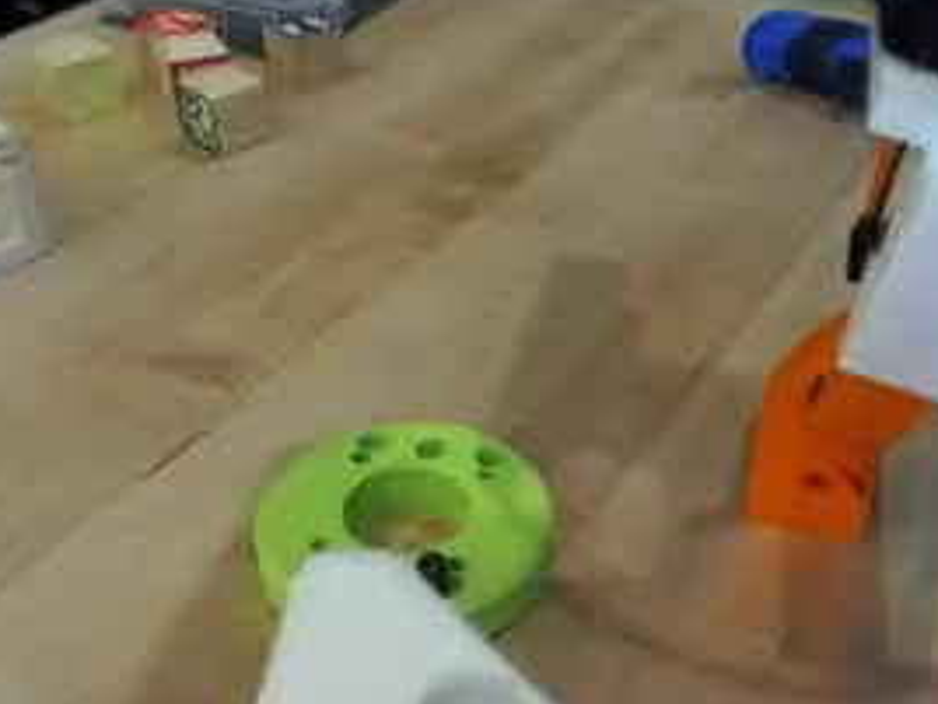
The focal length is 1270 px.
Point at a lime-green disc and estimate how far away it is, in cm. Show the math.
Pixel: (421, 492)
Opposite edges: (255, 504), (551, 539)
Apparent size = sqrt((551 - 255)^2 + (539 - 504)^2) = 298 px
Physical size ≈ 9.0 cm
Distance from the camera = focal length * physical size / apparent size = 1270 * 9.0 / 298 = 38.4 cm
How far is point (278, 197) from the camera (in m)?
0.566
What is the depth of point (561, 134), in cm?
63.3
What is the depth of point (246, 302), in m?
0.500
